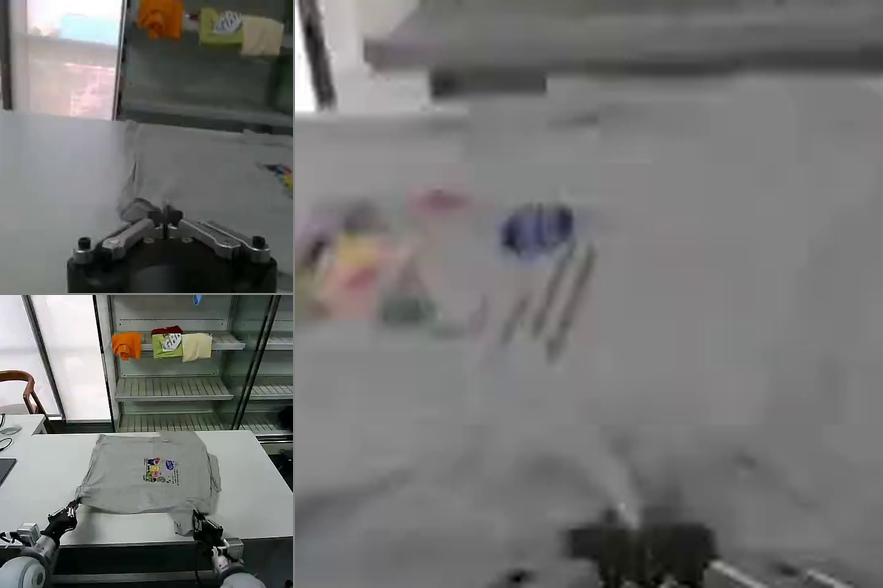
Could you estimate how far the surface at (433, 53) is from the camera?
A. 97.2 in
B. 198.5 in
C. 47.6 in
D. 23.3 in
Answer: C.
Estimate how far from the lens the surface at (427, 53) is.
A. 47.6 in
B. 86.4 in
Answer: A.
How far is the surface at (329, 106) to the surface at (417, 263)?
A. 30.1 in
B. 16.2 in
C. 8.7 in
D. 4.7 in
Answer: A.
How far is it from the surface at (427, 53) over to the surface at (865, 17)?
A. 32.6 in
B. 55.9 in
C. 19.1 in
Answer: C.
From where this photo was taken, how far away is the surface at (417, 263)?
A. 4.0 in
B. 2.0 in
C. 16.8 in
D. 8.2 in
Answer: C.
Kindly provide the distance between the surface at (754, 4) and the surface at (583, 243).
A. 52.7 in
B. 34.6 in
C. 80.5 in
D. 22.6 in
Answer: B.
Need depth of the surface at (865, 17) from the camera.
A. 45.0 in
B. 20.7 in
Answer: A.
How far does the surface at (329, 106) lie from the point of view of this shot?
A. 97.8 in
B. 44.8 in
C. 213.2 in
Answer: B.
